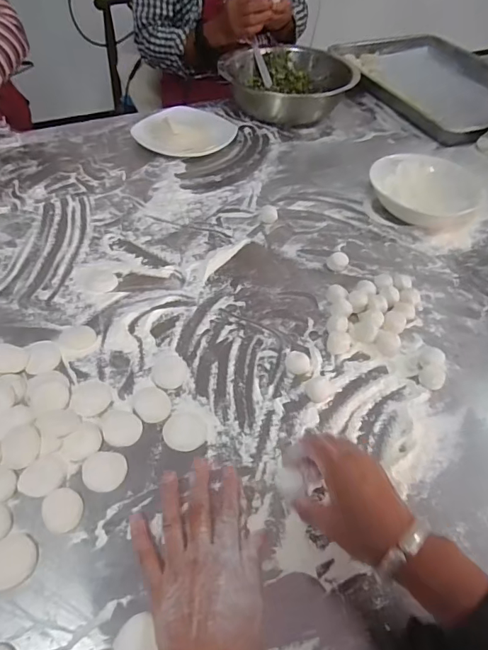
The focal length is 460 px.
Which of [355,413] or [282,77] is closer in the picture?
[355,413]

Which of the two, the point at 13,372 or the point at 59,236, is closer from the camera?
the point at 13,372

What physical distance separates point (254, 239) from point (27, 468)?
1.423ft

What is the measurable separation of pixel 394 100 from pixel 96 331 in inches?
35.27

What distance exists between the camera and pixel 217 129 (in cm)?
90.8

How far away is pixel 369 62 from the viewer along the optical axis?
4.099 ft

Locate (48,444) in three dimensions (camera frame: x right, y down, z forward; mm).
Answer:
(-194, 118, 452)

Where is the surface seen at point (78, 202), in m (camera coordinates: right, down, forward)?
(-0.271, -0.201, 0.747)

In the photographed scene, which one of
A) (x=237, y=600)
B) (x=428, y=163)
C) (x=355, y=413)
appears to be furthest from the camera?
(x=428, y=163)

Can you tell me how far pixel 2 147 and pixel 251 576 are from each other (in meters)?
0.86

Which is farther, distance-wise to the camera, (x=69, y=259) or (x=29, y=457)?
(x=69, y=259)

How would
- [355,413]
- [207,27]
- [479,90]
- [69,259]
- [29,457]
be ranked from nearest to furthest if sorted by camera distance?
1. [29,457]
2. [355,413]
3. [69,259]
4. [207,27]
5. [479,90]

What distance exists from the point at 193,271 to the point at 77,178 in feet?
1.06

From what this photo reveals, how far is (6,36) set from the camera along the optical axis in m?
0.83

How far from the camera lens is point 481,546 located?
413 mm

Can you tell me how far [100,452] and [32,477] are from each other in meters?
0.06

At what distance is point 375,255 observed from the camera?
2.254ft

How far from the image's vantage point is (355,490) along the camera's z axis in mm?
349

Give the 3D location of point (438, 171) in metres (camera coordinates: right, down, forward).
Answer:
(0.333, -0.262, 0.782)

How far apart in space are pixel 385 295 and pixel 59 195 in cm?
54.6

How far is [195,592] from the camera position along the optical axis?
345 millimetres

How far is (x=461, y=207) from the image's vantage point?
745 millimetres

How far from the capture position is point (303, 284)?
63.0 centimetres
